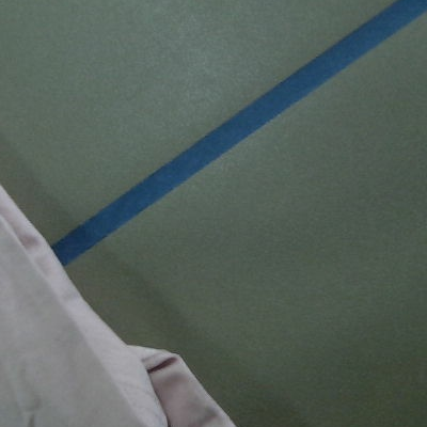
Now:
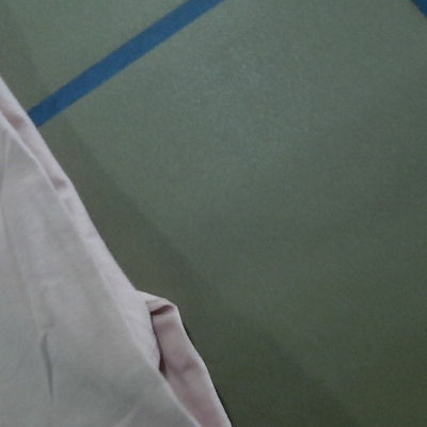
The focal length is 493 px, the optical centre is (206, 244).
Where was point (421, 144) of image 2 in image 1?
out of view
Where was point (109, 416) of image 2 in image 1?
out of view
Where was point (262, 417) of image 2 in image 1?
out of view
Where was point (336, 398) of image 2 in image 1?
out of view
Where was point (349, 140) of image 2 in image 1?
out of view
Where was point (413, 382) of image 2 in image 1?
out of view
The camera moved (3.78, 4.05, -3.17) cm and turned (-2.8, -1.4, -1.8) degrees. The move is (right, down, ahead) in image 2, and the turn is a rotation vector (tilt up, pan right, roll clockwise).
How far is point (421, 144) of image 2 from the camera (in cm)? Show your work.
Match in image 1: out of view, so can't triangulate
Depth by eye: about 18.3 cm
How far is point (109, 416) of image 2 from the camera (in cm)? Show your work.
Match in image 1: out of view, so can't triangulate
Depth by eye: about 18.0 cm
